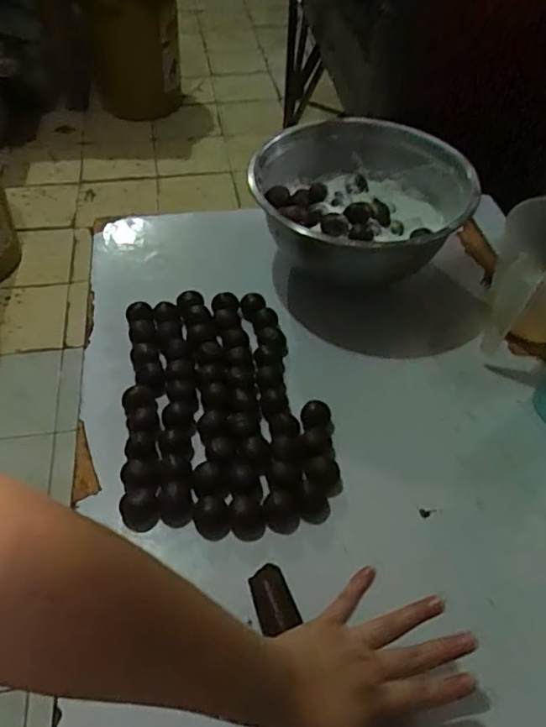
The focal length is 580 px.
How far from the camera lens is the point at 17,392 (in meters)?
1.673

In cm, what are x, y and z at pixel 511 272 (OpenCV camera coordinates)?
(28.1, -10.7, 68.7)

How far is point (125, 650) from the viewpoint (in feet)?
1.042

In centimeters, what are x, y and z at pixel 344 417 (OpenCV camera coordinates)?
(8.5, 6.4, 69.2)

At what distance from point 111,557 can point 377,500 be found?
1.264 feet

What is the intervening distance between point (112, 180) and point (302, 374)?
1.938m

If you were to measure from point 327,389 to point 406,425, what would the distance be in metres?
0.104

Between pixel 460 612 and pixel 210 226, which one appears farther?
pixel 210 226

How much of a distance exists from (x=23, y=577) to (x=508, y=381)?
0.652 metres

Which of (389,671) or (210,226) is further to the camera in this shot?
(210,226)

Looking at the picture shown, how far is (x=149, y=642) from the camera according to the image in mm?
321

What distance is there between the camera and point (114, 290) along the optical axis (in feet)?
2.692

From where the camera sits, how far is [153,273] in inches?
33.36

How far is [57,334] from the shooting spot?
1720 millimetres

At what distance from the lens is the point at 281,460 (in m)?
0.636

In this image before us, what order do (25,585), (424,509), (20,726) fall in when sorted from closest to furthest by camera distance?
(25,585) → (424,509) → (20,726)

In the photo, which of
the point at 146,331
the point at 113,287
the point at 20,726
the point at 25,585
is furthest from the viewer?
the point at 20,726

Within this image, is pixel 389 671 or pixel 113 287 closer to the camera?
pixel 389 671

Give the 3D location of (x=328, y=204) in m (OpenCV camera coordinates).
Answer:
(0.081, -0.232, 0.852)

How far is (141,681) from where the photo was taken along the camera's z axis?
33.8cm

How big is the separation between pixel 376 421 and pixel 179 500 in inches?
9.83

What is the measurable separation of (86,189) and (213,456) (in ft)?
6.353

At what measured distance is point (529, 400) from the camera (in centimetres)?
73.3
